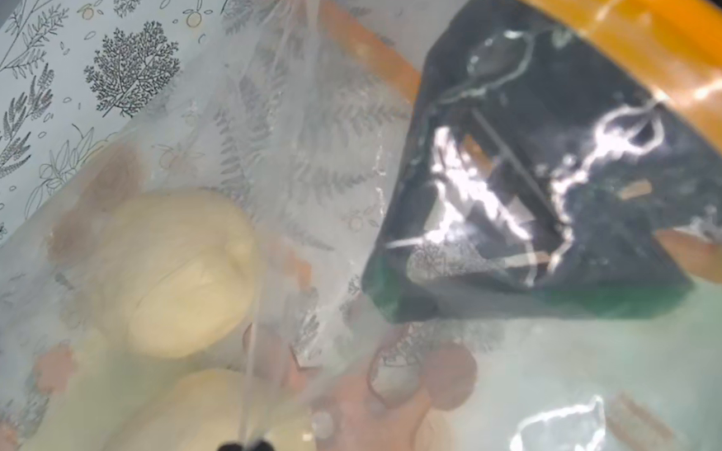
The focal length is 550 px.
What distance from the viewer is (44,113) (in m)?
0.302

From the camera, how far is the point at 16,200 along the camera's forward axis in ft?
0.976

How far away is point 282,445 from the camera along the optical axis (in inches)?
8.40

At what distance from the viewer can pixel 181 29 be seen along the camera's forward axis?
303 millimetres

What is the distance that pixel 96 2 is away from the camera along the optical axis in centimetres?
30.8
